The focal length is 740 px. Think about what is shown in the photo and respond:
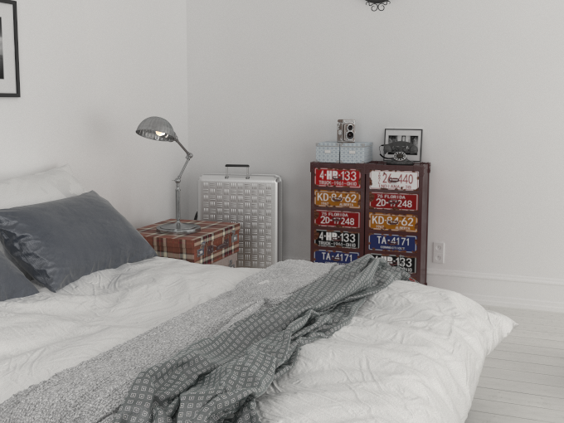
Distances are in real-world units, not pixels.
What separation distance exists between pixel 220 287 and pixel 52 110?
5.36 feet

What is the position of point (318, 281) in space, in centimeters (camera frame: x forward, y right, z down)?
(312, 16, 30)

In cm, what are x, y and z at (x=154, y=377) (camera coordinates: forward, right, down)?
(193, -33, 44)

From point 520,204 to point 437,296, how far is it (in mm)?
1909

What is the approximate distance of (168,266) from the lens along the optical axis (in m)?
3.42

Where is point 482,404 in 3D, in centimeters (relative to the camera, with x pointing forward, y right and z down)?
(331, 89, 85)

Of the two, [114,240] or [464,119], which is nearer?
[114,240]

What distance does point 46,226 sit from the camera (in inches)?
125

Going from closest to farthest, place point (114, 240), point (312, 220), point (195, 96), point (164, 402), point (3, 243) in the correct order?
point (164, 402) < point (3, 243) < point (114, 240) < point (312, 220) < point (195, 96)

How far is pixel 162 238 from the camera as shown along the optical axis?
4.25 meters

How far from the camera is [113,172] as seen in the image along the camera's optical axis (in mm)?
4629

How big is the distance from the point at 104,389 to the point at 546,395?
2255 millimetres

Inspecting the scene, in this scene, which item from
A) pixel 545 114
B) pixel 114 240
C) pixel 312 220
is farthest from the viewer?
pixel 312 220

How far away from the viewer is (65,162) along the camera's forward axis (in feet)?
13.7

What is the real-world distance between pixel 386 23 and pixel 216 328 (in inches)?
120

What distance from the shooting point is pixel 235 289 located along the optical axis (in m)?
3.00

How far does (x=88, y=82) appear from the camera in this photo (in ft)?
14.2

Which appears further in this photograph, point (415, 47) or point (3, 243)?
point (415, 47)

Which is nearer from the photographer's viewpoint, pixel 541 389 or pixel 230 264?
pixel 541 389

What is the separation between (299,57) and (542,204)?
190cm

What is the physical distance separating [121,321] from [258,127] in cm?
278

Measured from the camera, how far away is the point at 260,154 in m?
5.36

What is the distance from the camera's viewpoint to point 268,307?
280 cm
